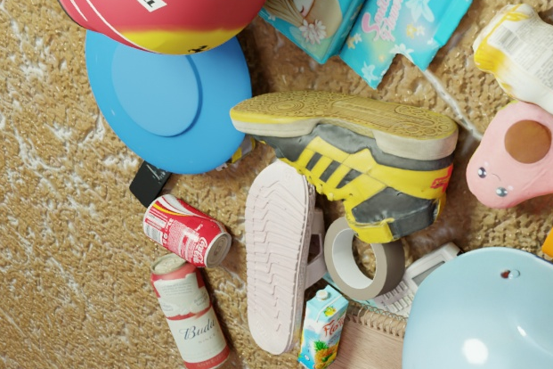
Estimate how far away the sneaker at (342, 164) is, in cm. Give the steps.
Opposite edges: (232, 123), (453, 163)
Actual size across the line of sight: about 22.4 cm
Apparent size = sqrt((453 - 232)^2 + (163 - 123)^2) = 225 px
Focal length: about 820 px
Distance = focal length * actual size / apparent size = 820 * 22.4 / 225 = 81.6 cm
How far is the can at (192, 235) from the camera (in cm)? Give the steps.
Opposite edges: (146, 209), (226, 255)
Actual size across the line of sight: about 11.7 cm
Apparent size = sqrt((226 - 146)^2 + (255 - 209)^2) = 92 px
Distance = focal length * actual size / apparent size = 820 * 11.7 / 92 = 104.3 cm
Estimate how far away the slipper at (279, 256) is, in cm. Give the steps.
Opposite edges: (278, 159), (284, 353)
Actual size across the line of sight: about 22.6 cm
Apparent size = sqrt((284 - 278)^2 + (353 - 159)^2) = 194 px
Distance = focal length * actual size / apparent size = 820 * 22.6 / 194 = 95.5 cm
